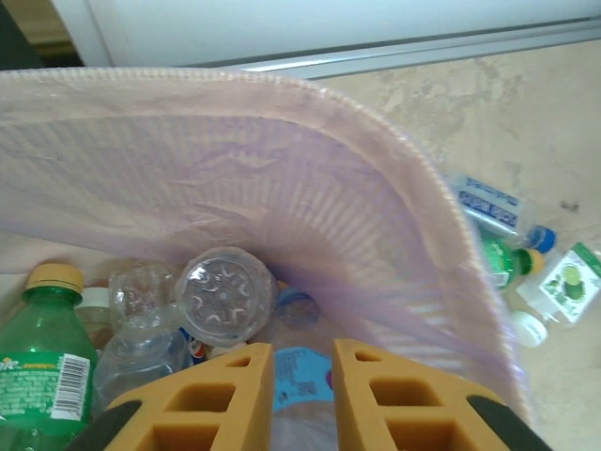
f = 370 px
> Say left or right: where is the green bottle at pixel [42, 366] relative to the gripper in the picture?
left
> Quick one: in the image, is the blue label at pixel [300, 376] right of the green bottle at pixel [42, 366] or left of it?
right
> Moving the gripper 8 centimetres ahead, are its fingertips carried past the blue label at pixel [300, 376]? Answer yes or no.
yes
